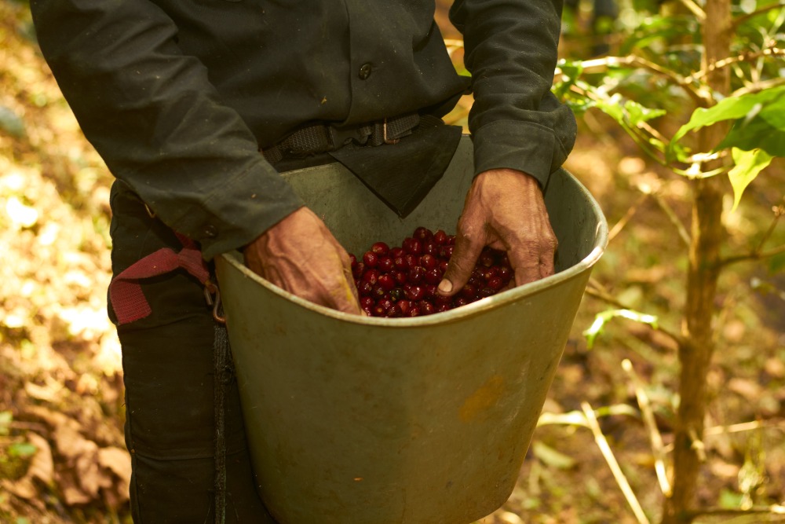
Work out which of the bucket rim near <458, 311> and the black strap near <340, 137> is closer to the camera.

Going with the bucket rim.

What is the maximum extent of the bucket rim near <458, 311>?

Roughly 33.6 centimetres at its longest.

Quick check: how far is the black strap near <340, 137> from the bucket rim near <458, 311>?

Estimated: 34.4 centimetres.

